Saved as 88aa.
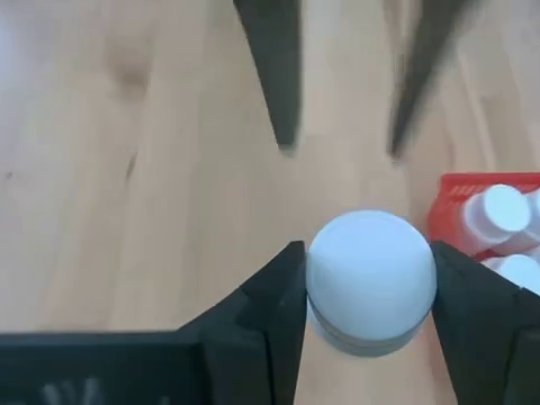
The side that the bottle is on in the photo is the right.
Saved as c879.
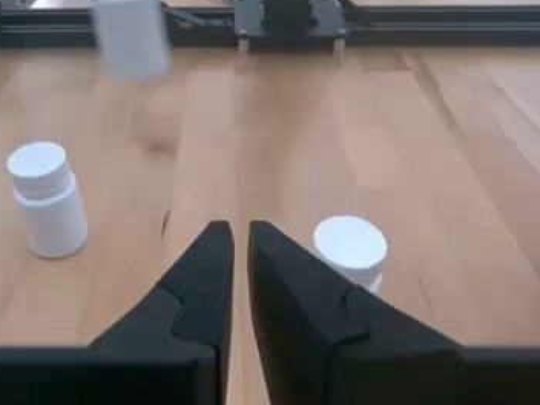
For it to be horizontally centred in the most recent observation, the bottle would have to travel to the right.
